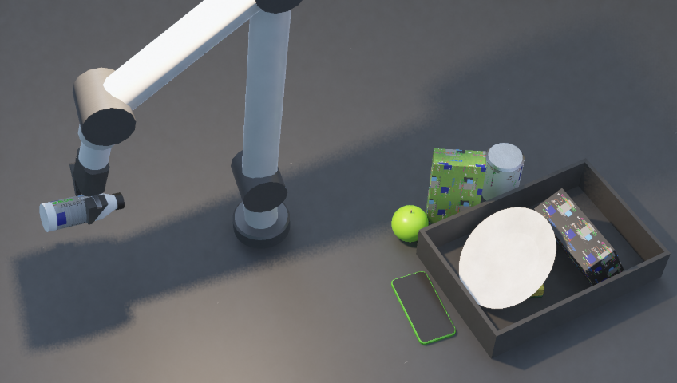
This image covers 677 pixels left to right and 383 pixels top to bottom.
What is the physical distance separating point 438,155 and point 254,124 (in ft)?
1.188

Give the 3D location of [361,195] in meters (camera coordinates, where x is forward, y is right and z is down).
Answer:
(2.224, 0.045, 0.009)

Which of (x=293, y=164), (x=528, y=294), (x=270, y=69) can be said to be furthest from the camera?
(x=293, y=164)

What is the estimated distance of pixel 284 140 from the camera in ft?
7.589

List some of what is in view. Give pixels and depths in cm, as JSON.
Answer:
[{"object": "box", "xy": [580, 238], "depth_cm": 202.9}]

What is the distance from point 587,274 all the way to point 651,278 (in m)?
0.157

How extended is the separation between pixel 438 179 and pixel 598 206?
0.352 metres

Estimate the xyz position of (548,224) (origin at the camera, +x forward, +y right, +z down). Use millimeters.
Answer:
(2029, 379, 60)

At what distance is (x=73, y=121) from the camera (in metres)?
2.338

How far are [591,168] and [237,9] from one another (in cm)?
83.8

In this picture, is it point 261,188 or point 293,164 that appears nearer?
point 261,188

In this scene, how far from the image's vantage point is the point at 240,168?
80.25 inches

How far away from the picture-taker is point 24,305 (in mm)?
2049

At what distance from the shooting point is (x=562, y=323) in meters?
2.036

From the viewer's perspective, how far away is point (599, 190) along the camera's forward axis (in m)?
2.177

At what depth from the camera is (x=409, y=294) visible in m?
2.067

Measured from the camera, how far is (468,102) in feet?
7.842

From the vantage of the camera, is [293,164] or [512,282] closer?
[512,282]
